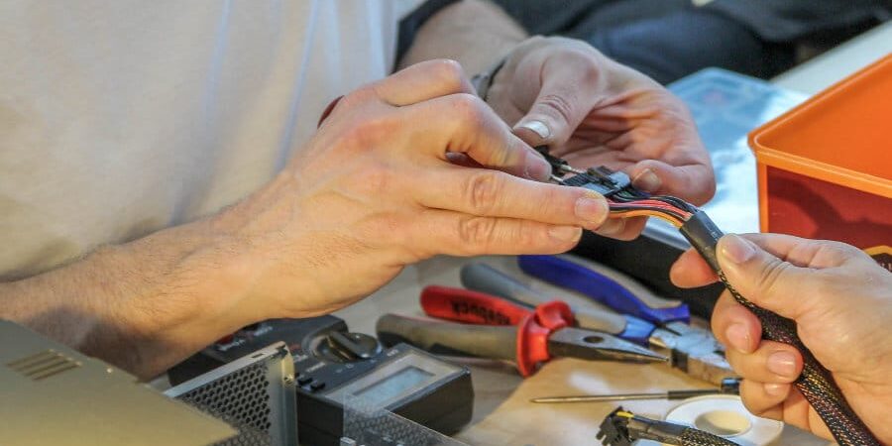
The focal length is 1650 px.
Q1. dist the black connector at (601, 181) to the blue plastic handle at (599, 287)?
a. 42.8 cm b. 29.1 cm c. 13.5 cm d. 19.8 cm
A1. d

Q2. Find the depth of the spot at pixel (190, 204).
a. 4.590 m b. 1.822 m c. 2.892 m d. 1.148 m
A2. d

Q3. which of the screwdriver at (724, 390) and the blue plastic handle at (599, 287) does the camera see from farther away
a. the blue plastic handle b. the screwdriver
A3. a

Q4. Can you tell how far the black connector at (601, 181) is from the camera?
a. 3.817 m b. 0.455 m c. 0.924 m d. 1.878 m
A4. c

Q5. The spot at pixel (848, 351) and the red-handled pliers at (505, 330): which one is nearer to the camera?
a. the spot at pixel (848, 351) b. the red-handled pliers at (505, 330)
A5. a

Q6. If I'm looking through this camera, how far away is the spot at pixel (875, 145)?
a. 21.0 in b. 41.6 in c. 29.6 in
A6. b

